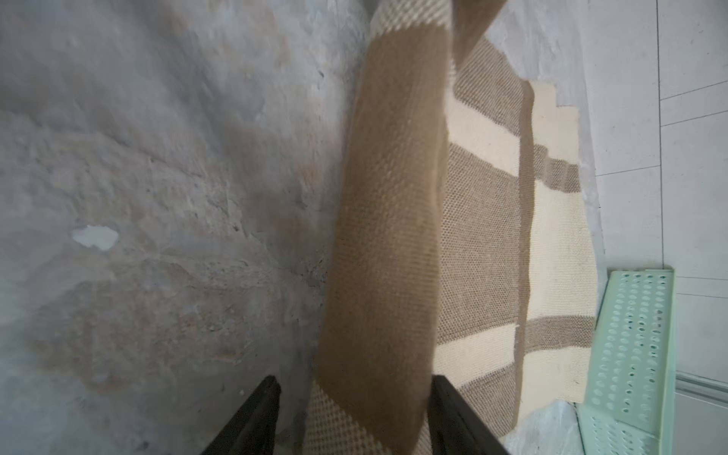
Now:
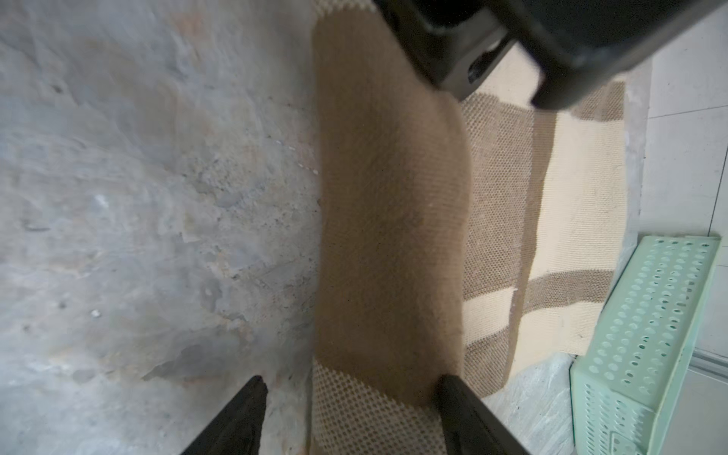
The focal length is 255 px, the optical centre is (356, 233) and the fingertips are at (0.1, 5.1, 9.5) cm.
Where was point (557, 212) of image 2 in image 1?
[543, 261]
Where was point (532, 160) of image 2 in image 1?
[520, 215]
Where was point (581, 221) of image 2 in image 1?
[561, 271]
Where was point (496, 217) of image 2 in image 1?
[498, 258]
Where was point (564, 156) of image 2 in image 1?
[542, 214]
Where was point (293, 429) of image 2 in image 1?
out of view
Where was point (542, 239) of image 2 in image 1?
[533, 283]
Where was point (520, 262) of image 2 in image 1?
[519, 301]
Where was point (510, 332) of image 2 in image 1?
[516, 369]
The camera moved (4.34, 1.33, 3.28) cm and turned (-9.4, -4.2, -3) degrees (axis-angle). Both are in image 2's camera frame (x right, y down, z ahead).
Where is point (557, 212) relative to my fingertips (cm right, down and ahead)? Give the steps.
Same point in image 1: (543, 261)
Lens distortion: small, but non-square pixels can throw off triangulation
Estimated depth ~ 21.2 cm
Right of the camera = (x - centre x) * depth / focal length = (557 - 356) * 21.2 / 255 = 16.7 cm
Down from the camera = (y - centre y) * depth / focal length = (212 - 233) * 21.2 / 255 = -1.7 cm
From the fingertips = (right, down, depth) - fingertips = (16.7, -1.7, 21.2) - (0.1, 5.1, 9.5) = (16.6, -6.8, 11.7) cm
Would closing now pinch that exact spot? no
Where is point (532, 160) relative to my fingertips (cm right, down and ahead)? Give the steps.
Same point in image 1: (520, 215)
Lens distortion: small, but non-square pixels can throw off triangulation
Estimated depth ~ 17.6 cm
Right of the camera ~ 12.1 cm
Down from the camera ~ -4.7 cm
From the fingertips = (right, down, depth) - fingertips = (12.1, -4.7, 17.6) - (0.1, 5.1, 9.5) = (12.0, -9.8, 8.1) cm
Would closing now pinch that exact spot? no
